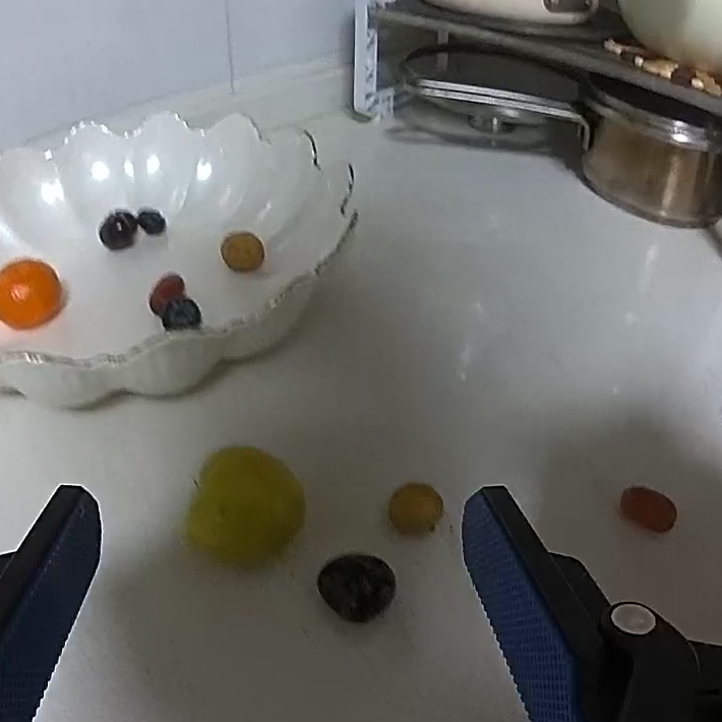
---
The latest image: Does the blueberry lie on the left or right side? Left
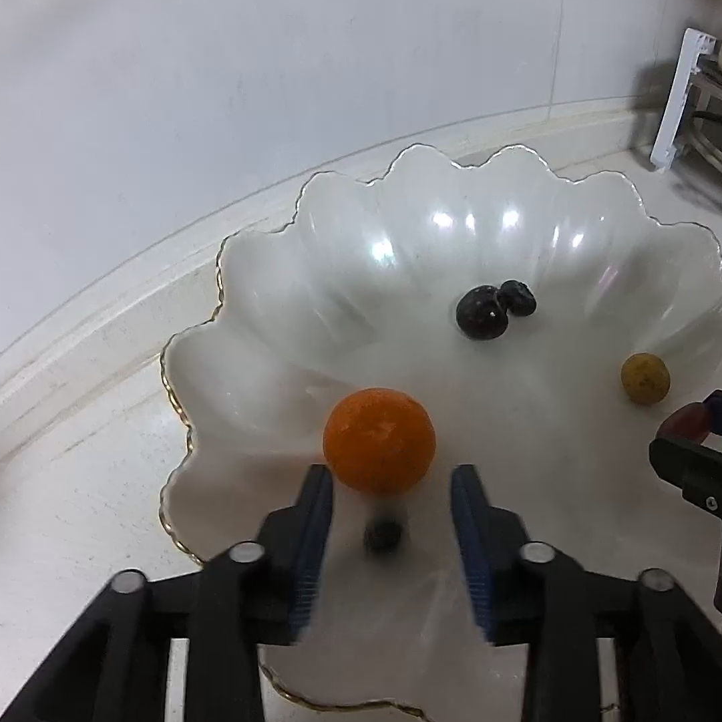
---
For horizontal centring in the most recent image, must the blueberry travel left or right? Left
